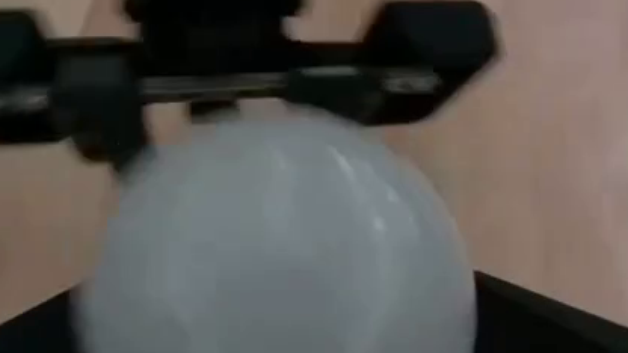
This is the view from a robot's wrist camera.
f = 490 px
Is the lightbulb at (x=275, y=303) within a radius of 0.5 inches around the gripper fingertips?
no
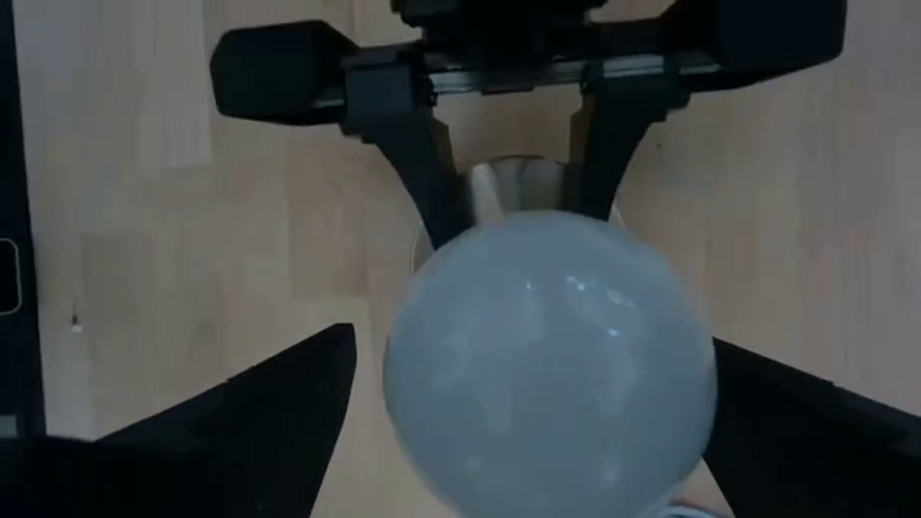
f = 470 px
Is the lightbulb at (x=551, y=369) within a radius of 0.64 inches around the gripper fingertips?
no
